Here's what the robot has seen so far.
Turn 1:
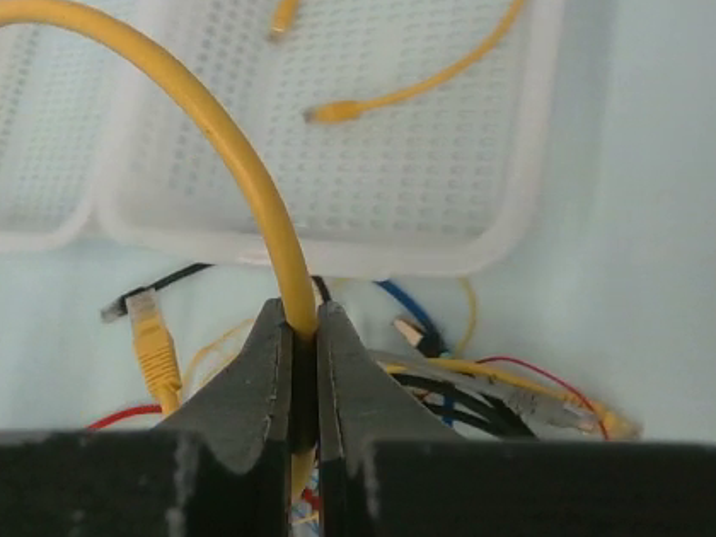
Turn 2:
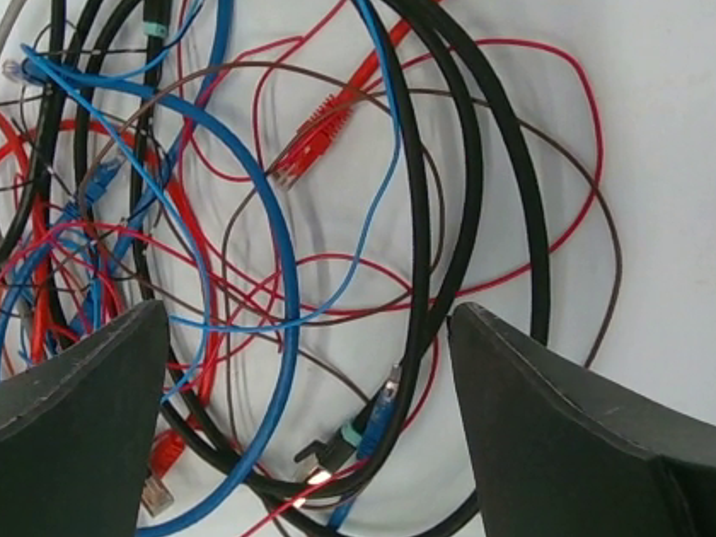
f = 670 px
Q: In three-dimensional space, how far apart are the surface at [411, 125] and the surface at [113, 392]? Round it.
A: 15 cm.
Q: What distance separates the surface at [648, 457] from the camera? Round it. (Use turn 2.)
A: 7 cm.
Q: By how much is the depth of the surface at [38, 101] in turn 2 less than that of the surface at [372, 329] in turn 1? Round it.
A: 8 cm.
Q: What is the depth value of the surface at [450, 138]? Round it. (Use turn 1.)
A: 42 cm.
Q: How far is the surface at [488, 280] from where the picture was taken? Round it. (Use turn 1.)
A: 40 cm.
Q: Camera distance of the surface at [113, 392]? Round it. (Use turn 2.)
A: 11 cm.
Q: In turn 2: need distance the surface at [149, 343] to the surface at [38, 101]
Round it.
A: 27 cm.
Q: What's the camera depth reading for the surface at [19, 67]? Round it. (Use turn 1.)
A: 61 cm.
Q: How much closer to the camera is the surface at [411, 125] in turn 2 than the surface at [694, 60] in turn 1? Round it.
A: 15 cm.
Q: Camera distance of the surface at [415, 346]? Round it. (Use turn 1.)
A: 39 cm.
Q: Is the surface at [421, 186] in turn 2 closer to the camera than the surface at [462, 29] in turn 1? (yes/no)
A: Yes.
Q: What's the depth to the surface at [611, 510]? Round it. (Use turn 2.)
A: 7 cm.
